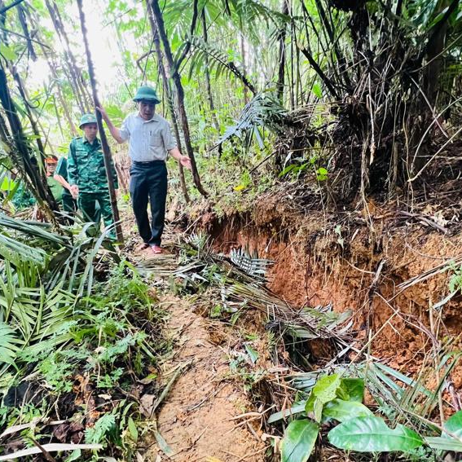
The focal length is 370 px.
What's the actual width across the tree trunk @ (171, 108) (m)? Answer: 0.05 m or so.
How wide is the dark trousers @ (151, 195) from the gripper's point of view (m)? Answer: Looks like 0.36 m.
Does the fallen palm frond @ (248, 290) stretch wider than 0.7 m? Answer: No.
From this photo, how wide is the soldier in green uniform @ (90, 173) (m)? Answer: I'd estimate 0.52 m.
How far apart, point to point, are the fallen palm frond @ (248, 290) and the man in white striped shirt @ (147, 163) (m)? Answer: I'd say 1.70 m.
How far is the soldier in green uniform @ (90, 173) from the tree trunk @ (171, 108) (m)? Answer: Close to 1.24 m.
